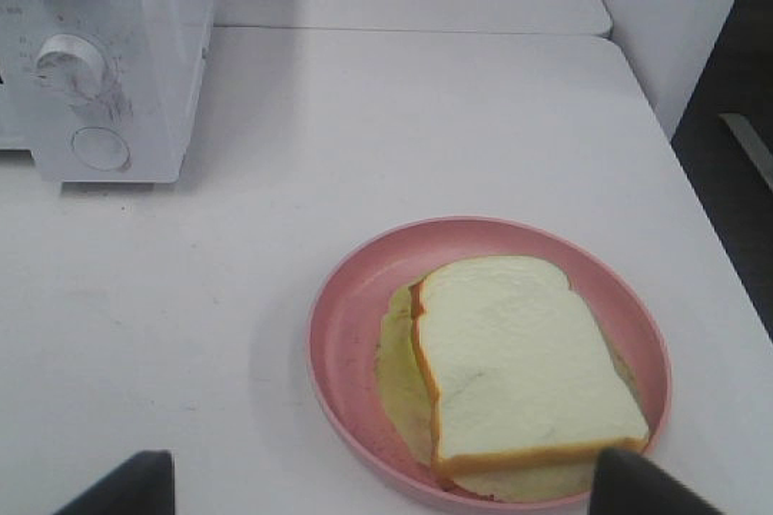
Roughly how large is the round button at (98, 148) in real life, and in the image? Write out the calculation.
True span ≈ 3.5 cm
Edge pixels: (73, 148), (128, 148)
Span in pixels = 128 - 73 = 55 px
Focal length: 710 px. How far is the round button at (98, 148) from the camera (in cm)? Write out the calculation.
Depth = focal length · true span / span in pixels = 710 · 3.5 / 55 = 45.2 cm
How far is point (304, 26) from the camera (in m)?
0.688
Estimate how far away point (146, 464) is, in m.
0.107
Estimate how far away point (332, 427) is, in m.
0.378
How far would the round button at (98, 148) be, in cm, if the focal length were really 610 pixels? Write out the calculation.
Depth = focal length · true span / span in pixels = 610 · 3.5 / 55 = 38.8 cm
